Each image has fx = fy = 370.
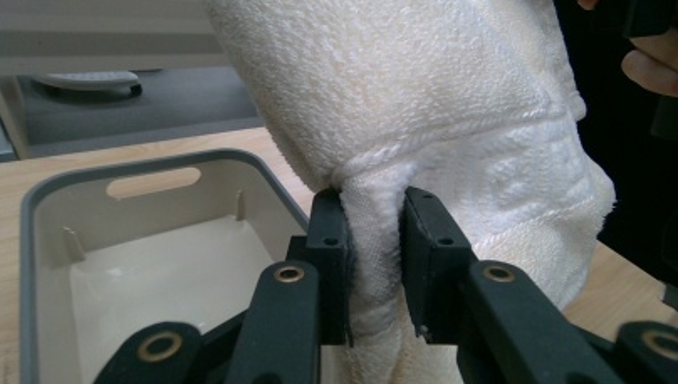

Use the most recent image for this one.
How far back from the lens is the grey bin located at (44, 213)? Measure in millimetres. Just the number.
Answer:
287
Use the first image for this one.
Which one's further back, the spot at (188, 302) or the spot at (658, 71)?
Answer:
spot at (188, 302)
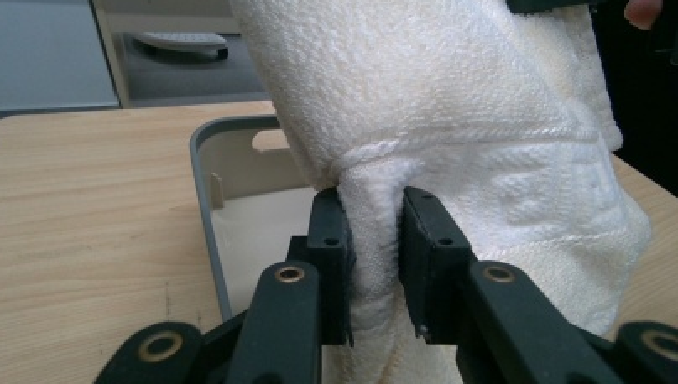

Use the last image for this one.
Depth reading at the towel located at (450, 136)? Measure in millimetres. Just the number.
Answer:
107
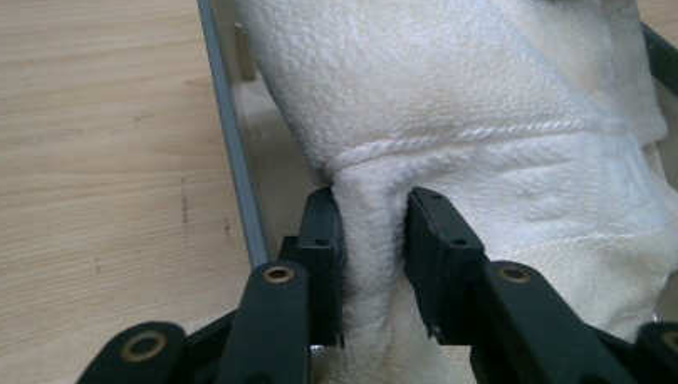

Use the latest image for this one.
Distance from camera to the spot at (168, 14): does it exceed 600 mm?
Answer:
No.
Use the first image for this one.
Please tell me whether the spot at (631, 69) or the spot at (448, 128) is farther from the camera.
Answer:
spot at (631, 69)
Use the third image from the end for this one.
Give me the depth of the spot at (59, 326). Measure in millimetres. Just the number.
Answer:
248
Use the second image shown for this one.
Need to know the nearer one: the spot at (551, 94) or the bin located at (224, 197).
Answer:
spot at (551, 94)
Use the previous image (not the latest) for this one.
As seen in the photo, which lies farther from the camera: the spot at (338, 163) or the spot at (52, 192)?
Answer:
spot at (52, 192)
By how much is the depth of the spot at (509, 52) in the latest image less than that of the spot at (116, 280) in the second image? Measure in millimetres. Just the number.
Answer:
152
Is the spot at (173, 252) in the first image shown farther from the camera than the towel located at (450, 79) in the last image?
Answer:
Yes.
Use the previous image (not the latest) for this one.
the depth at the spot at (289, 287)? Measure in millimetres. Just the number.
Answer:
65
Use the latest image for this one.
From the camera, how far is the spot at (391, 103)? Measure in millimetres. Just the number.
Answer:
100
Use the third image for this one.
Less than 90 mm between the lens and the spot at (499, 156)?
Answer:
No.
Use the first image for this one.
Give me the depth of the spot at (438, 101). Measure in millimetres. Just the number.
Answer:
107
